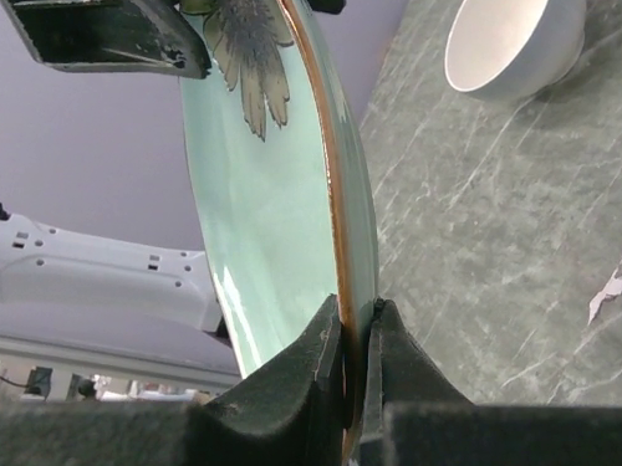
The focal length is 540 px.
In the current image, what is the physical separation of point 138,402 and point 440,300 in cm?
43.6

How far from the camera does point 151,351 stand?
2.776 ft

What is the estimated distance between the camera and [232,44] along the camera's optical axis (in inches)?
7.86

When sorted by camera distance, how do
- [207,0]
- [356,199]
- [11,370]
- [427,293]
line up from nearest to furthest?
[356,199], [207,0], [427,293], [11,370]

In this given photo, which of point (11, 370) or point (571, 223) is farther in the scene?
point (11, 370)

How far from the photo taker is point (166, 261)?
0.509 metres

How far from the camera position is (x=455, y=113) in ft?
1.696

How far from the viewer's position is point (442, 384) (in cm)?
8.4

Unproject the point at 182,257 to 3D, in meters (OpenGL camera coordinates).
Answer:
(-0.116, -0.023, -0.516)

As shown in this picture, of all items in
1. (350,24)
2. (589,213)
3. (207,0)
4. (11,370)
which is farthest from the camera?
(11,370)

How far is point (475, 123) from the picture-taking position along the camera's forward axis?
18.89 inches

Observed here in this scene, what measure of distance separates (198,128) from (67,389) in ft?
2.632

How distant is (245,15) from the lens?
18.4 centimetres

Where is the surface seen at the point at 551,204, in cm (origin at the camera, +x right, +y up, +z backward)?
(16.9, 2.0, -36.0)

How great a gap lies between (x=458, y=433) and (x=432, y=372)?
0.060 meters

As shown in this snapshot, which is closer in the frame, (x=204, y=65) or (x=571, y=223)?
(x=204, y=65)

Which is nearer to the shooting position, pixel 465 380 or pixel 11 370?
pixel 465 380

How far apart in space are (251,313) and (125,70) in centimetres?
10.5

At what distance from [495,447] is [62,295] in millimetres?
511

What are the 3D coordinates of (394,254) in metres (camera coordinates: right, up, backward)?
(0.088, -0.022, -0.552)

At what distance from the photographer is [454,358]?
1.353ft

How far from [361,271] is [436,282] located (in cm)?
36.1

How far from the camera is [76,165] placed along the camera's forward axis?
0.759 m
